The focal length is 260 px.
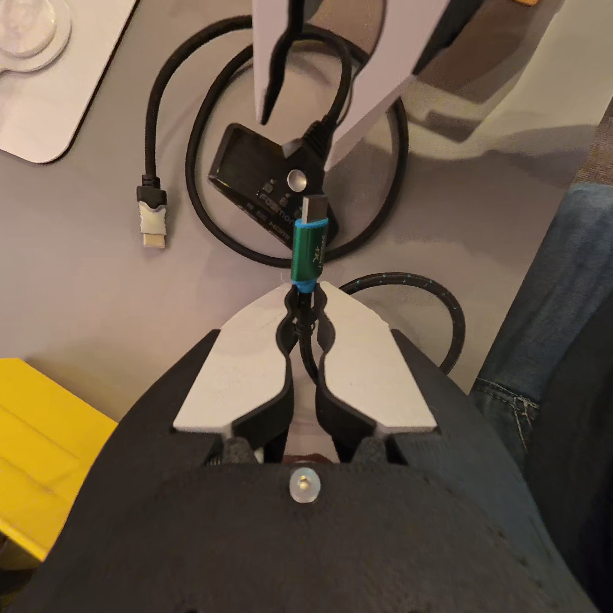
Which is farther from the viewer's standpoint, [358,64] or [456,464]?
[358,64]

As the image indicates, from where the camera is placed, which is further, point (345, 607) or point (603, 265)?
point (603, 265)

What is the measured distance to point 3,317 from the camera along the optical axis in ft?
0.77

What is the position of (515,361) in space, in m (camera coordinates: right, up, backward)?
(0.179, -0.047, -0.220)

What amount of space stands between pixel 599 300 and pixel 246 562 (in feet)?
0.99

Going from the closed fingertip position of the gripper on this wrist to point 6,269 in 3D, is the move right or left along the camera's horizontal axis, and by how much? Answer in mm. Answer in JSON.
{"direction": "left", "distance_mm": 277}

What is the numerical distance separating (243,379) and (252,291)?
149 millimetres

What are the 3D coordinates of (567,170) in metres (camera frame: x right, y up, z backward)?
(0.205, 0.106, -0.202)

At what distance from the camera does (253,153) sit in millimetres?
161

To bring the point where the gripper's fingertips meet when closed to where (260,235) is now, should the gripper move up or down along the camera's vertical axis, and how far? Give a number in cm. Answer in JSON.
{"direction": "up", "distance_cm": 5.0}

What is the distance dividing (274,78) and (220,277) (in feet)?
0.46

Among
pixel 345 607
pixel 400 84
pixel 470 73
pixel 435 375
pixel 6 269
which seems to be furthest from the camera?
pixel 6 269

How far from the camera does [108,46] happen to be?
0.24 m

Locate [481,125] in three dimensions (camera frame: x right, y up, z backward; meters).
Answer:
(0.142, 0.147, -0.210)

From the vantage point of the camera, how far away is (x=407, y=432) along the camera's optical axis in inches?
2.43

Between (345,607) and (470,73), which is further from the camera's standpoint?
(470,73)

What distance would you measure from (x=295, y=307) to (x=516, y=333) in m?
0.22

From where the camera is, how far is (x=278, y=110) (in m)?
0.23

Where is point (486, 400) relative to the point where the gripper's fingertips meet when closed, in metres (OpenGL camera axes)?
(0.156, -0.092, -0.081)

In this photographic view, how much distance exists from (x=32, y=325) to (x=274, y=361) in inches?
11.03

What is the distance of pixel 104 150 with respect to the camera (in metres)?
0.24

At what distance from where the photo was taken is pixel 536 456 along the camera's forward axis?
0.19 meters

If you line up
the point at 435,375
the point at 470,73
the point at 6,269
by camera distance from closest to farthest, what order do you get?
the point at 435,375
the point at 470,73
the point at 6,269

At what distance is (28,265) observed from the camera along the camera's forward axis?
235 mm

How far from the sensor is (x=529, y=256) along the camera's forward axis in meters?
0.20

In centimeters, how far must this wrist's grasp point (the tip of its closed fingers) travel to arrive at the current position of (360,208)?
11.0

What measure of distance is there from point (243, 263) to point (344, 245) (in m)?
0.09
